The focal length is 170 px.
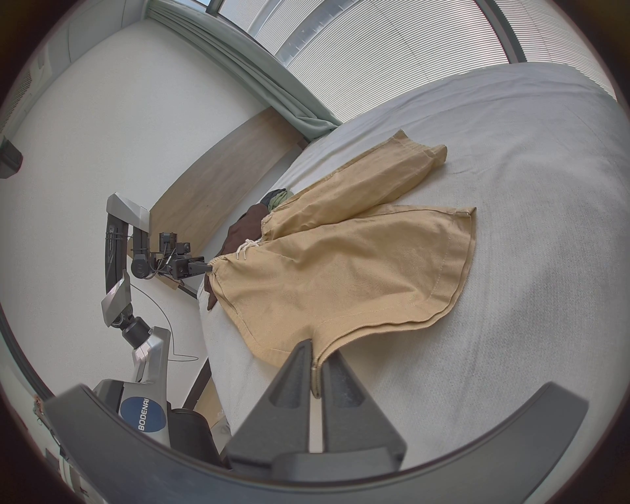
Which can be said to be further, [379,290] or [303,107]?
[303,107]

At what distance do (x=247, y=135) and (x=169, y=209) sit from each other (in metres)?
0.73

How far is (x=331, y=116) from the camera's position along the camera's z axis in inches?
41.05

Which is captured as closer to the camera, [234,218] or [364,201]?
[364,201]

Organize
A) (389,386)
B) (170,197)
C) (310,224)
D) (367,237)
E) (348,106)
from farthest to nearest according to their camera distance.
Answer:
(348,106) → (170,197) → (310,224) → (367,237) → (389,386)

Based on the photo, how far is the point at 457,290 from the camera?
4.29 inches

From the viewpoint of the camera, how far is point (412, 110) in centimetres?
40.5

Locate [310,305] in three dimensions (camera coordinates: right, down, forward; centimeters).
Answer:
(-0.4, 6.6, 20.5)

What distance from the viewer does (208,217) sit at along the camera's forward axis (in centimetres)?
90.5

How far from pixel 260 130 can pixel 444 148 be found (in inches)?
52.28

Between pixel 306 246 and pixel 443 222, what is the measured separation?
0.616ft

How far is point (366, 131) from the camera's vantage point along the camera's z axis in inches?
20.48

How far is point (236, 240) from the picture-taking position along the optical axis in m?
0.57

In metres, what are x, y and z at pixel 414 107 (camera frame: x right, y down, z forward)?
(0.339, -0.488, 0.413)

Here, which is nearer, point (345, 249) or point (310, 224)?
point (345, 249)

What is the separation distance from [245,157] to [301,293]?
1157mm

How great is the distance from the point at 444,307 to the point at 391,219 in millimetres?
118

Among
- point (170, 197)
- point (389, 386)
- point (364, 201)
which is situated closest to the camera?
point (389, 386)

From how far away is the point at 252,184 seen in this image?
1067mm

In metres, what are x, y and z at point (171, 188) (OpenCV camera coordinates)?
(-0.832, -0.372, 0.779)

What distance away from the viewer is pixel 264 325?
0.758ft

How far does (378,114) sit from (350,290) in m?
0.87

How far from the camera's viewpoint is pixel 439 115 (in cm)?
28.3
